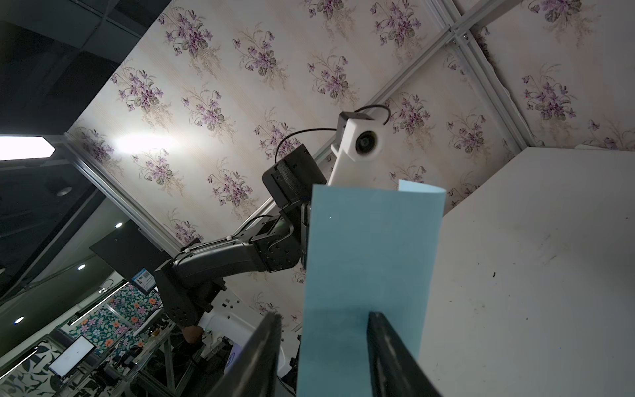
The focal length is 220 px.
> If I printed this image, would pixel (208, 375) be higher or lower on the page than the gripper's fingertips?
lower
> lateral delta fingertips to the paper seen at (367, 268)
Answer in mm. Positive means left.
-18
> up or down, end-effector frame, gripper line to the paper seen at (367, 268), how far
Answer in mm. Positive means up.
27
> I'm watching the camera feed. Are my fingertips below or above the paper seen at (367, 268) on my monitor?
below
